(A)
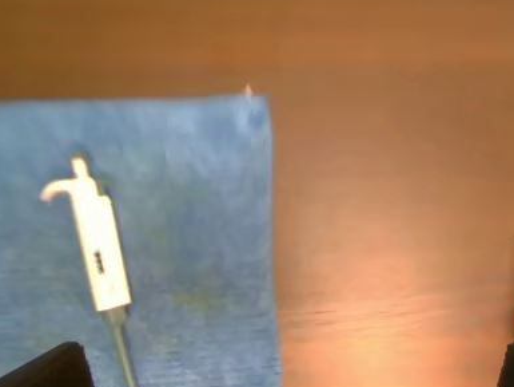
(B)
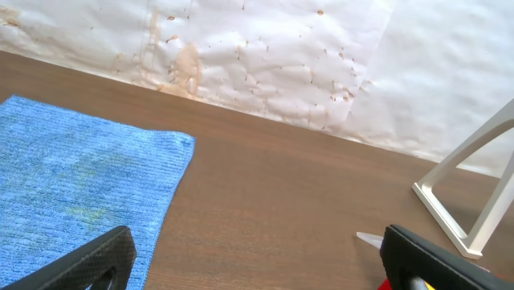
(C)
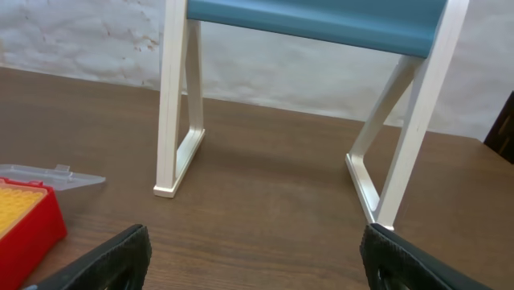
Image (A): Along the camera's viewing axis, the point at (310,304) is 16.5 inches out.
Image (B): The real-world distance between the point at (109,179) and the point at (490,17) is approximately 30.7 inches.
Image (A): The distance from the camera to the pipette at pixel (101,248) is 15.8 inches.
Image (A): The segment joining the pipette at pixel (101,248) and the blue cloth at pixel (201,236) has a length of 3.5 inches.
